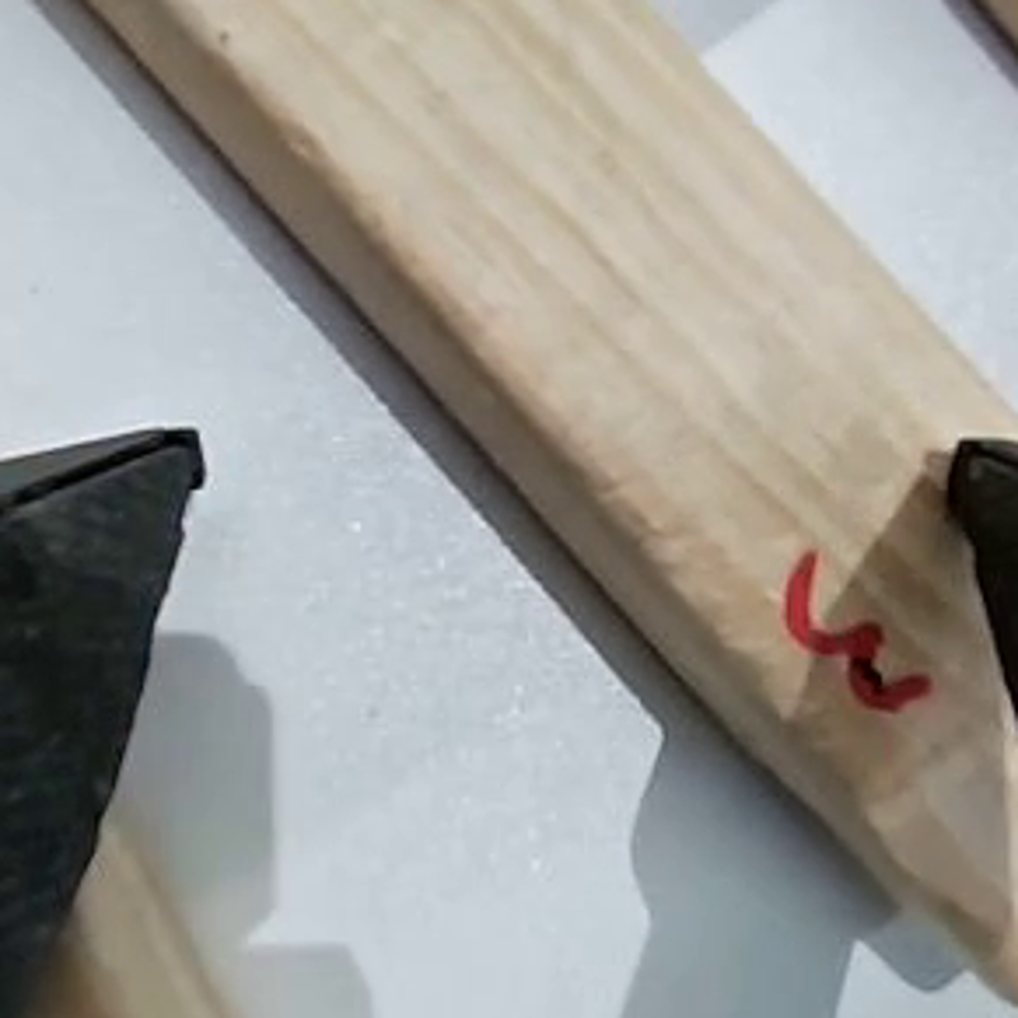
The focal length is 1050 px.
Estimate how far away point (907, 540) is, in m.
0.10
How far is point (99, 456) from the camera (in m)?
0.08
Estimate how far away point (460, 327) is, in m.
0.10
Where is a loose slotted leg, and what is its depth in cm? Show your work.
Pixel: (484, 162)
Endpoints: (376, 322), (686, 49)
Size in the image = √((686 − 376)² + (322 − 49)²) = 413 px
Physical size ≈ 4.4 cm
Distance = focal length × physical size / size in the image = 1050 × 4.4 / 413 = 11.2 cm
